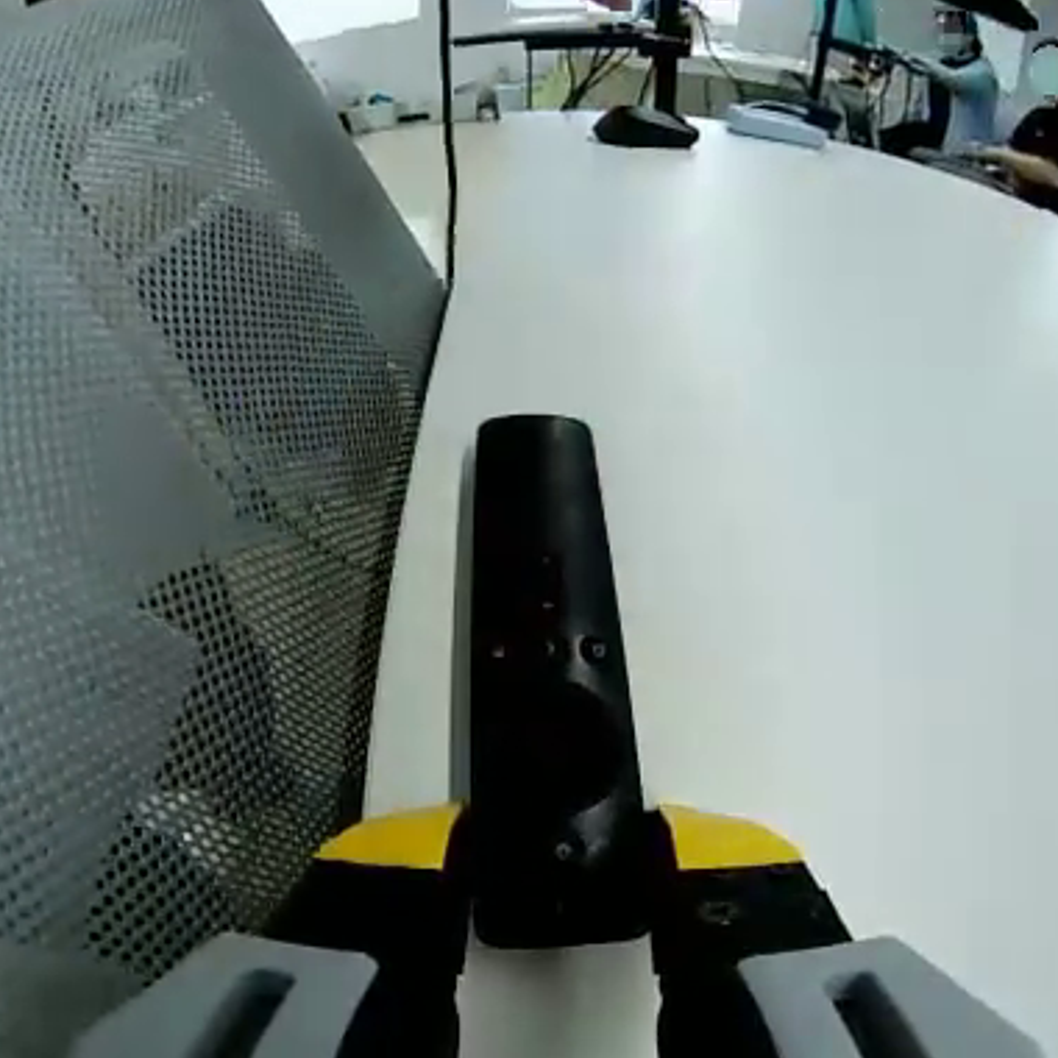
Operator: To pick up the black remote, how wide is it across? Measure in mm.
Robot: 36
Operator: Find the distance between the black remote and the camera. Measure in mm.
Robot: 114
